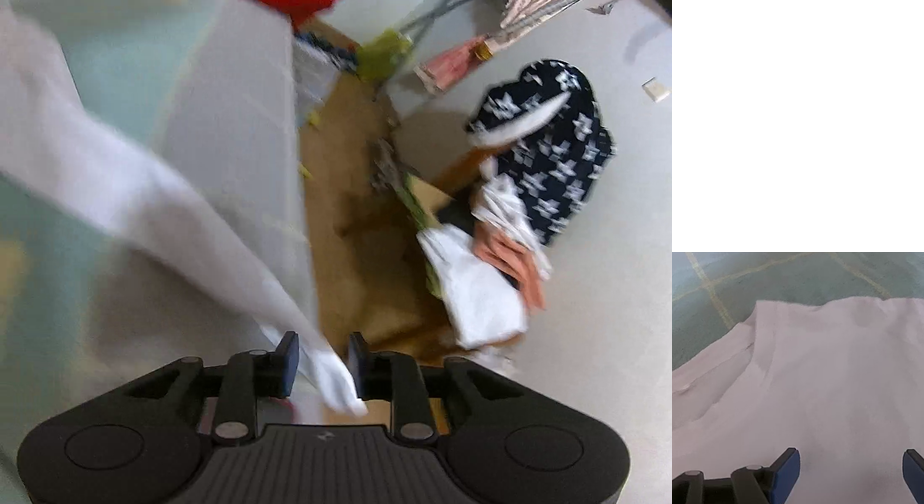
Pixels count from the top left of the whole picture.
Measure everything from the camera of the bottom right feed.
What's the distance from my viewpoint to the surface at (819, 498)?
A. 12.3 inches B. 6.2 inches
B

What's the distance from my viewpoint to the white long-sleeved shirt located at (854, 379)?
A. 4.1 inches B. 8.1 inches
B

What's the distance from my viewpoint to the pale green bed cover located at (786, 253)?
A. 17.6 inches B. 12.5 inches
B

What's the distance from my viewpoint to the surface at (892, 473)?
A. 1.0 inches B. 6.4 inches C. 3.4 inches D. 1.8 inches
B

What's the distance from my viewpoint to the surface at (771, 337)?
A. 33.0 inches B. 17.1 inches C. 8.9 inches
C

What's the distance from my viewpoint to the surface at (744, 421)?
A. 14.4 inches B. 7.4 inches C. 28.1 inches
B

